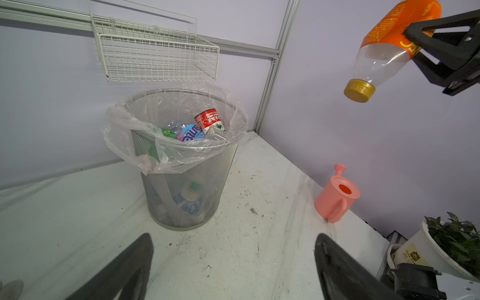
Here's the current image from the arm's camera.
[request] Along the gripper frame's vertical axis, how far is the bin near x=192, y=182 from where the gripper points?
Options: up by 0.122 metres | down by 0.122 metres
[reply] down by 0.122 metres
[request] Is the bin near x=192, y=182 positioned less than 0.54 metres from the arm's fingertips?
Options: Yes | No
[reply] Yes
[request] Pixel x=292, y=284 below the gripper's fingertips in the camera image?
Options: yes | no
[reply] yes
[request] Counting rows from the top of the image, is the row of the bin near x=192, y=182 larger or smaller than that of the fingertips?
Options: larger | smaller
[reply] smaller
